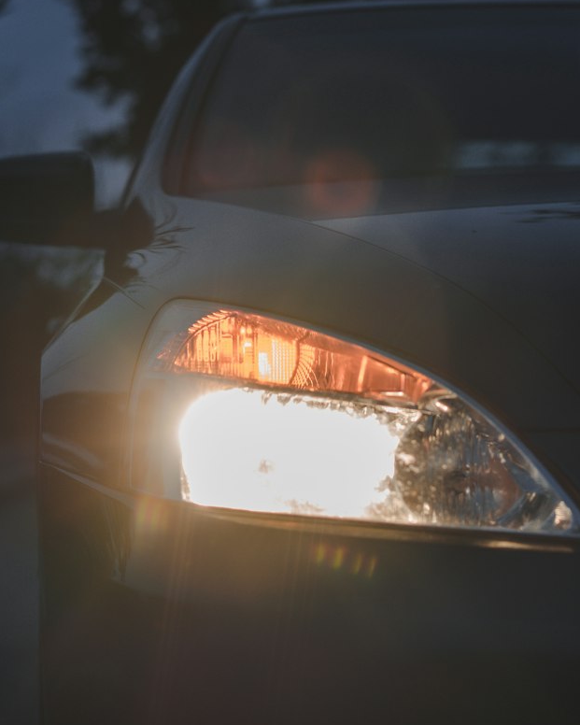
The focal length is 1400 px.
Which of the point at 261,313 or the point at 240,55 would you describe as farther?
the point at 240,55

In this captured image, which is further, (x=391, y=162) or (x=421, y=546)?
(x=391, y=162)

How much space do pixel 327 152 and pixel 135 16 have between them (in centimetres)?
2126

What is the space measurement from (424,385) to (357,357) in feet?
0.30

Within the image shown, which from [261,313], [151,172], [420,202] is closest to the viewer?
[261,313]

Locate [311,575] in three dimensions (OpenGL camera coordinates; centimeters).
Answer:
(2, -22, -142)

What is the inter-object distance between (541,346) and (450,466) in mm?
172

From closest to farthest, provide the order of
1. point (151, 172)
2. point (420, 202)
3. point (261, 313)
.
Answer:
point (261, 313) → point (420, 202) → point (151, 172)

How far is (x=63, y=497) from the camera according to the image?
178cm

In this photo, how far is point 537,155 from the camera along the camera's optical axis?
294 cm

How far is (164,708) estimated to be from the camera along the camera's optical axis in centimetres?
143

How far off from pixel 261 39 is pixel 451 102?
48cm

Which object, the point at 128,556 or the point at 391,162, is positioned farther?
the point at 391,162

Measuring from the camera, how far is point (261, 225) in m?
1.97

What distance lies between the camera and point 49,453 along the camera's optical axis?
6.23 ft

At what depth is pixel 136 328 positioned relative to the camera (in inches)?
70.9

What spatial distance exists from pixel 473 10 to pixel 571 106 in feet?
1.37

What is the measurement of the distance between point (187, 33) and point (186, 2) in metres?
0.50

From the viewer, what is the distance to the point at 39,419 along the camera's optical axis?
2039mm

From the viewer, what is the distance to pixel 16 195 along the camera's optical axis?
2.87 m

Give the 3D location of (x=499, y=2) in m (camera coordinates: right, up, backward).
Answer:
(0.50, 0.86, -3.36)

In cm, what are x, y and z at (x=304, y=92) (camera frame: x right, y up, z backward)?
(3, 57, -297)

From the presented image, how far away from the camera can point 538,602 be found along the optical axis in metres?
1.37
